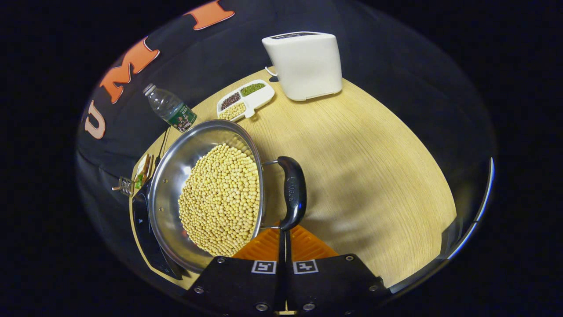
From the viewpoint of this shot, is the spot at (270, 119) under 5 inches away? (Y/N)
N
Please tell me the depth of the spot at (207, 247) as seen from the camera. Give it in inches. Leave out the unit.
6.3
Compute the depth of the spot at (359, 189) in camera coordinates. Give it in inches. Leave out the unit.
5.9
